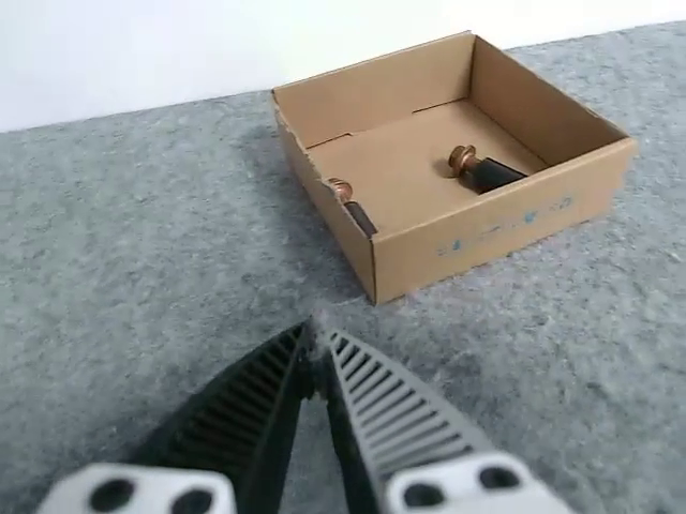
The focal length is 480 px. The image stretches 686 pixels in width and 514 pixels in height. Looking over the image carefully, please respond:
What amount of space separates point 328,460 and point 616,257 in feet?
0.594

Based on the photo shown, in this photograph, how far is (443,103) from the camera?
35.9 cm

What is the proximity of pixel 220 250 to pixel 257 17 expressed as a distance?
0.196 meters

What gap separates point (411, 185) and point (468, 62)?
110mm

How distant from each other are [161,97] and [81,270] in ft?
0.592

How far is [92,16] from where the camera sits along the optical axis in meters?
0.348

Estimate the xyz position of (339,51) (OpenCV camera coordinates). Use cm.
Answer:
(-0.4, -16.8, 39.6)

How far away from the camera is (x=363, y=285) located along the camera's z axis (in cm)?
25.2

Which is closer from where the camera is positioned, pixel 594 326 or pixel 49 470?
pixel 49 470

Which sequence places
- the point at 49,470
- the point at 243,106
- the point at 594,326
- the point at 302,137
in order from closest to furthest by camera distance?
the point at 49,470 < the point at 594,326 < the point at 302,137 < the point at 243,106

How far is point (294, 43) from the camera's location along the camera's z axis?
0.385 m

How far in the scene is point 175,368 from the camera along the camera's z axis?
23.1cm

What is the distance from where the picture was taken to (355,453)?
88 millimetres

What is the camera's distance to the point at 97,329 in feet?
0.821

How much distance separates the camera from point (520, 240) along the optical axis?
257mm

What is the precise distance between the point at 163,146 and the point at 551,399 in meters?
0.306

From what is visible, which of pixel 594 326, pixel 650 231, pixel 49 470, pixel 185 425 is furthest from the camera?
pixel 650 231

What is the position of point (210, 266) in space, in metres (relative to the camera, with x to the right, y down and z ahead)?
(-0.075, 0.005, 0.274)

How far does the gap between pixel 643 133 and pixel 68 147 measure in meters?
0.414

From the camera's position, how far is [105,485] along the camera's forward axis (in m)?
0.075

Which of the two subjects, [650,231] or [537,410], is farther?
[650,231]

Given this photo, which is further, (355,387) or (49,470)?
(49,470)

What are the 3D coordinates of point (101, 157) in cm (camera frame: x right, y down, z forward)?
(-17.8, -7.3, 35.6)
